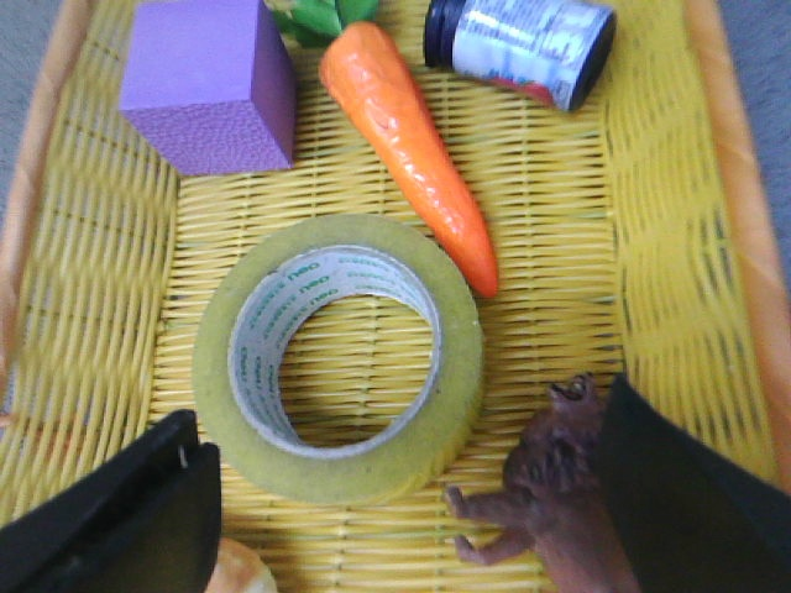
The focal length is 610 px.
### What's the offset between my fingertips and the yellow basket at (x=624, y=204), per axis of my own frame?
right: 3.9 inches; up: 0.3 inches; forward: 6.7 inches

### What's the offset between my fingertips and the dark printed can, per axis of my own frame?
right: 2.4 inches; up: 2.9 inches; forward: 7.5 inches

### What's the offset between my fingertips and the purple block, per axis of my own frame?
left: 3.2 inches; up: 2.3 inches; forward: 6.8 inches

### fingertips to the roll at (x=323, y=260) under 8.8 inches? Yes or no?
yes

